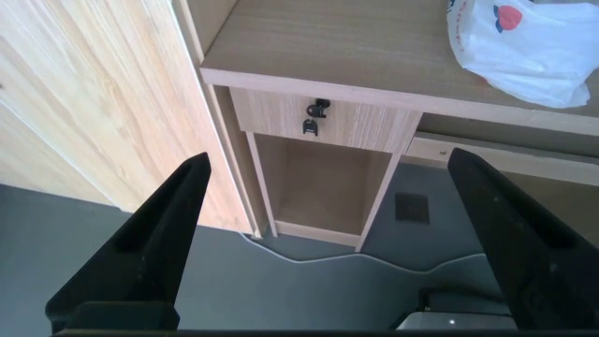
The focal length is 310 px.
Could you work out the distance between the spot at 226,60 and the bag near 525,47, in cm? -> 36.9
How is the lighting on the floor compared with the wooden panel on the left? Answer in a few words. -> Darker than the panel
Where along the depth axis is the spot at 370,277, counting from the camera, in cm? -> 97.6
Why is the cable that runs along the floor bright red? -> The cable on the floor isn't red; it's a pale, whitish colour.
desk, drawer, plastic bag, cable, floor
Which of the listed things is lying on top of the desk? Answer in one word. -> Bag
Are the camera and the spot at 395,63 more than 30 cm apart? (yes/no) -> yes
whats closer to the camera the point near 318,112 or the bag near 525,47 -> bag
